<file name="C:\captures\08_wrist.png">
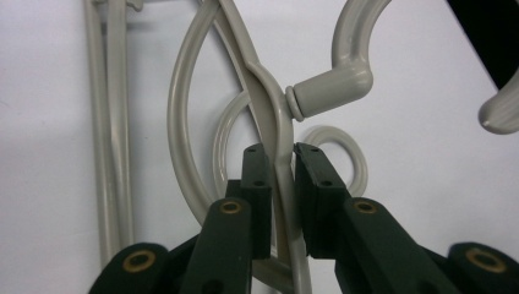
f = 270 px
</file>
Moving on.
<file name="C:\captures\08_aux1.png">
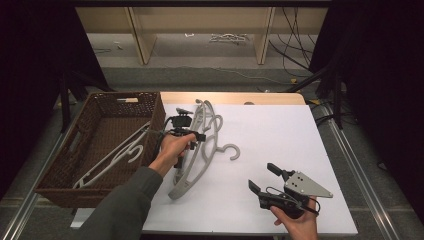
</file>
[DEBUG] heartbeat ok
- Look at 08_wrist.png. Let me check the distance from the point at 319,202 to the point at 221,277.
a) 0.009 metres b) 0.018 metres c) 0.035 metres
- c)
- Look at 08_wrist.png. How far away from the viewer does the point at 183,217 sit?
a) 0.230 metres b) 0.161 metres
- b)
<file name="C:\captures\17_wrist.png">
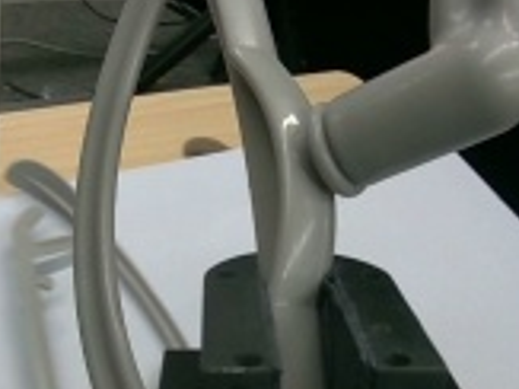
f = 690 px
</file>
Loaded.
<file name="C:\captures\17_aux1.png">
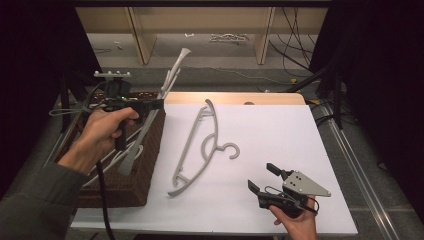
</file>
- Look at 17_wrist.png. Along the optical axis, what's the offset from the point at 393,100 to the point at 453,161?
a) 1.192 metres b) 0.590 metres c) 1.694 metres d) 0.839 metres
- b)
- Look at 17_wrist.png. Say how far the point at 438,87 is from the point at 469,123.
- 0.007 metres
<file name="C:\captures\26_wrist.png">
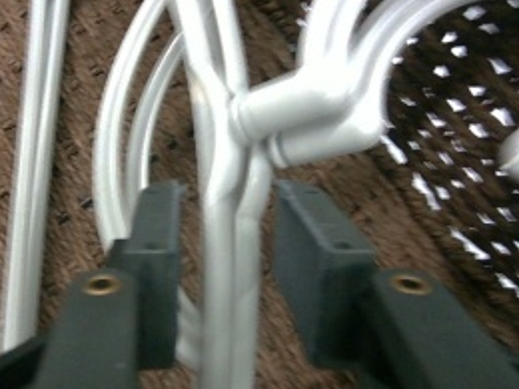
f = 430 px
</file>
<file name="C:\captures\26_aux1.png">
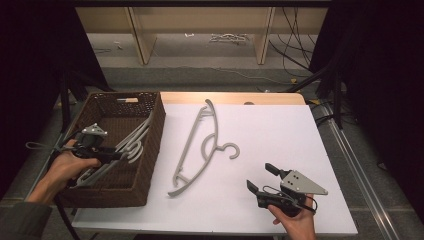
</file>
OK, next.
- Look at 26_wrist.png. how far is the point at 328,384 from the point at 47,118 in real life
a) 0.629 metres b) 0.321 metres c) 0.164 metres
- c)
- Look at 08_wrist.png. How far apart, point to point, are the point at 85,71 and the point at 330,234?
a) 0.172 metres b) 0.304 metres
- a)
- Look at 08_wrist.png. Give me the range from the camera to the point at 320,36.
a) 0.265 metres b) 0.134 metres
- a)
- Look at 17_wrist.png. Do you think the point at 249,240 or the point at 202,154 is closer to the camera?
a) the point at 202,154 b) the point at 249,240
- b)
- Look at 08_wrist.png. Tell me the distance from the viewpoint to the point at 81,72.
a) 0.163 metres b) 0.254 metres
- a)
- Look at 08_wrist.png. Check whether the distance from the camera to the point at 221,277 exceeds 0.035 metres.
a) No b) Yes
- b)
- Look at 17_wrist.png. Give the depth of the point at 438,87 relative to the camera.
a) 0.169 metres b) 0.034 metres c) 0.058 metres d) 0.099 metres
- d)
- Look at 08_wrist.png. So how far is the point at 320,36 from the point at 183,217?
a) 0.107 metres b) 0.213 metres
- b)
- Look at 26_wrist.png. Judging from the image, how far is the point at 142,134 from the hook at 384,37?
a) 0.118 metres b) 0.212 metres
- a)
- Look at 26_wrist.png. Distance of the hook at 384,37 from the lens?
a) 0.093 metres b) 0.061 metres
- a)
